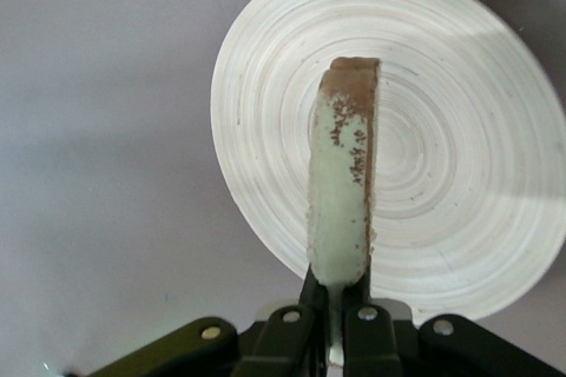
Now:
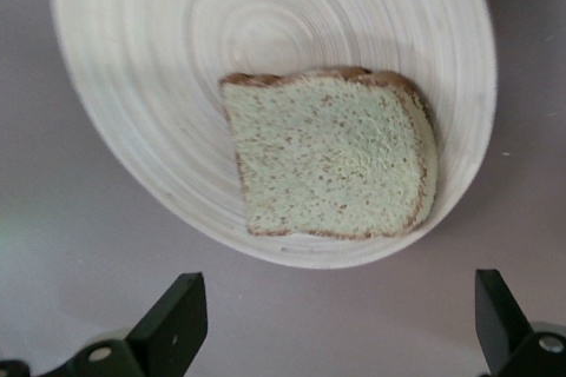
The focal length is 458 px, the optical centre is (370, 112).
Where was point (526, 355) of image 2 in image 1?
on the gripper
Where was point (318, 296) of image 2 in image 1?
hidden
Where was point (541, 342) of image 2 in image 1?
on the gripper
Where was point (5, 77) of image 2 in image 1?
[176, 203]
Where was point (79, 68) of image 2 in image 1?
[235, 185]
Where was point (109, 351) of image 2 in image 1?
on the gripper
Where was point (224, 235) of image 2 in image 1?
hidden
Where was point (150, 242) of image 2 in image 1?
hidden
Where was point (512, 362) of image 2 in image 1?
on the gripper
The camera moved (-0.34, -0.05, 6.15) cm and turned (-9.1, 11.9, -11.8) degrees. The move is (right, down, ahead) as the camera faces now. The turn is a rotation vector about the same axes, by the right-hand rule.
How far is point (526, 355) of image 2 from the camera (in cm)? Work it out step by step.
Match in image 1: it moves with the camera, so can't triangulate
Depth by eye ≈ 10.1 cm
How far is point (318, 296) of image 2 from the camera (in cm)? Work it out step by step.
Match in image 1: hidden, so can't triangulate
Depth by eye ≈ 40.5 cm
